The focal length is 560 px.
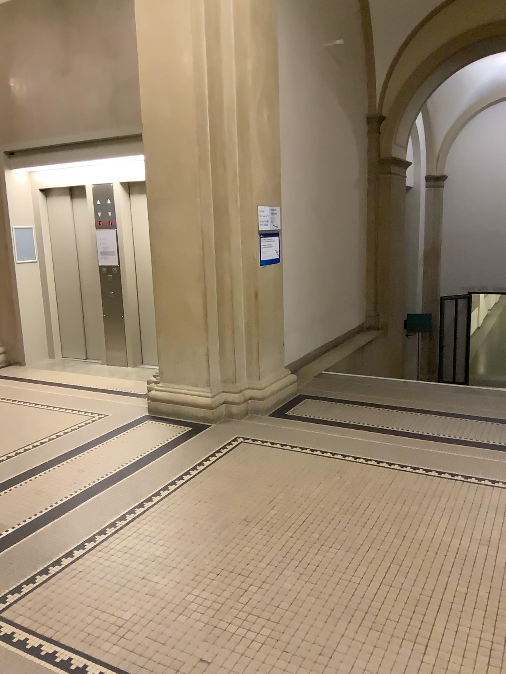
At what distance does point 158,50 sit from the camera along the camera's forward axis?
170 inches

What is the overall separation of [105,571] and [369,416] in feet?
8.83

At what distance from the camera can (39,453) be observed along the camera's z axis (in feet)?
13.6

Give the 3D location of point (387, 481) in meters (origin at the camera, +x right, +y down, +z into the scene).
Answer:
(0.86, 0.96, 3.54)

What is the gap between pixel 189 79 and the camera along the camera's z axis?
14.5 ft

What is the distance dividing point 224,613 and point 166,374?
9.07 ft

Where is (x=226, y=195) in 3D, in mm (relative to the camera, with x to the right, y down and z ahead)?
(-211, -1125, 4676)

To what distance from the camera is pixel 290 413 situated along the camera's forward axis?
484 cm

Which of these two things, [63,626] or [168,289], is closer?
[63,626]

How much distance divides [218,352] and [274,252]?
3.32 feet

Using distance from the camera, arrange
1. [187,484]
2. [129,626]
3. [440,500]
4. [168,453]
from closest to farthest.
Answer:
[129,626] → [440,500] → [187,484] → [168,453]

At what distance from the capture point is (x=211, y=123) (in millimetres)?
4531

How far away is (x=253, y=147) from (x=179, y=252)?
1103mm

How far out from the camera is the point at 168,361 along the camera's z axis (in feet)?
16.1

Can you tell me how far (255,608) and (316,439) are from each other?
6.49 feet

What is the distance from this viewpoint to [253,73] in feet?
15.4

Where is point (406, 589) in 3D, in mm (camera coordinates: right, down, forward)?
(683, 1155, 2486)

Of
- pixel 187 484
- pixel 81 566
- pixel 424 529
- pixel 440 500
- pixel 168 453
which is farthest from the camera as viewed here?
pixel 168 453

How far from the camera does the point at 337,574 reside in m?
2.61

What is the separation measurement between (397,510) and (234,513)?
93cm

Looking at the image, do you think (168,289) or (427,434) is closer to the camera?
(427,434)

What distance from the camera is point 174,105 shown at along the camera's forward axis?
4.43 meters

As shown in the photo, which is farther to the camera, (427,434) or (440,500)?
(427,434)
